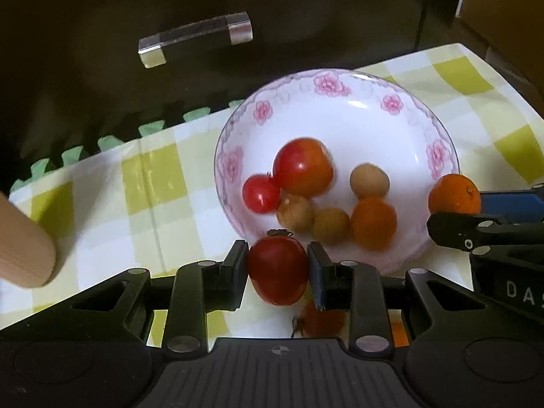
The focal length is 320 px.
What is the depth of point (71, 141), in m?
0.275
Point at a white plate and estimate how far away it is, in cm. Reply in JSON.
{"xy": [365, 118], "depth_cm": 27.2}
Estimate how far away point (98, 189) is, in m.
0.255
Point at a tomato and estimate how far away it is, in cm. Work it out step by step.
Pixel: (276, 259)
Edges: (256, 241), (301, 296)
Size in the image = √((301 − 256)² + (296 − 241)²) = 71 px
Real size ≈ 3.3 cm
Distance from the camera = focal length × real size / size in the image = 320 × 3.3 / 71 = 14.9 cm
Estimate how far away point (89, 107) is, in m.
0.254
